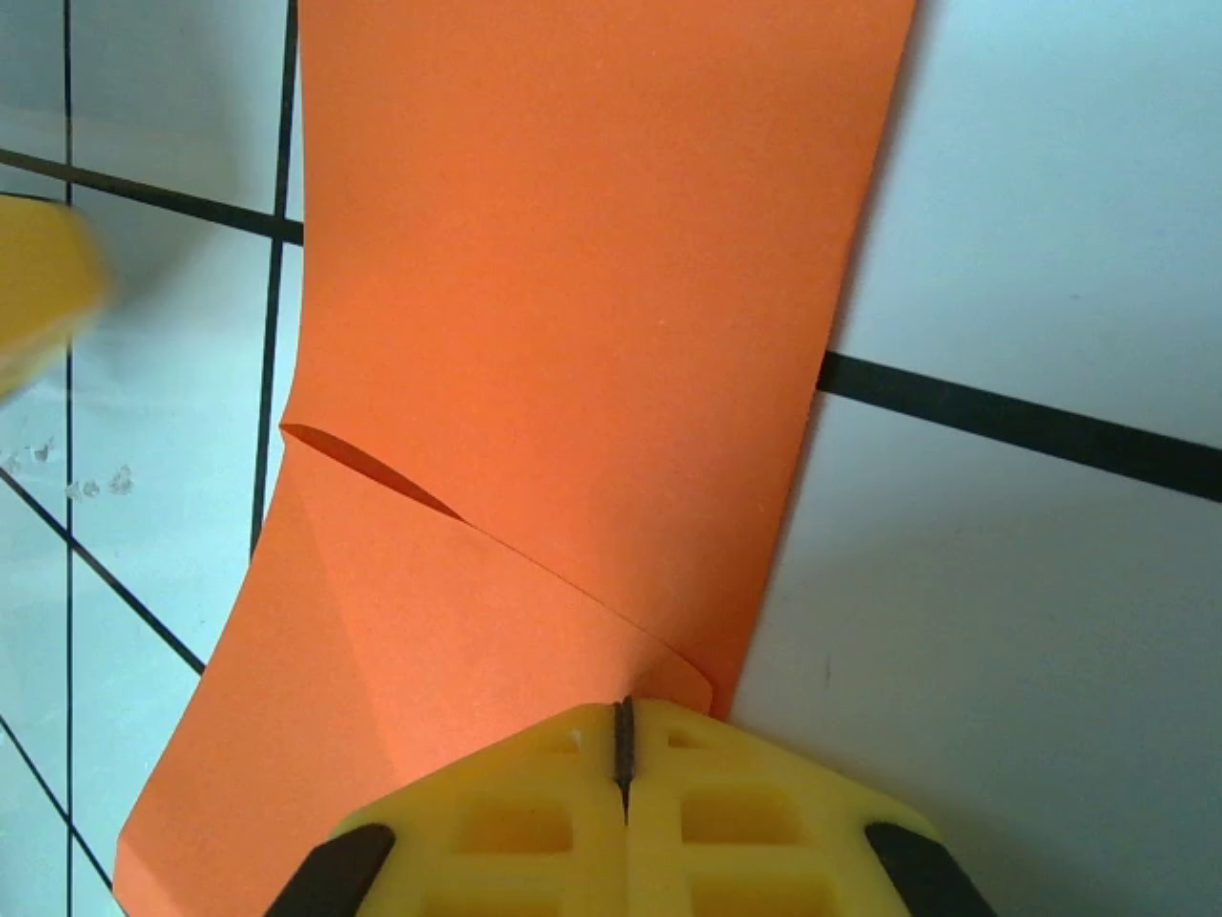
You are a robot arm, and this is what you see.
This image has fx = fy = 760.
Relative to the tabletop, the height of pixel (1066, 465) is 0 mm.
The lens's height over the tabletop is 75 mm.
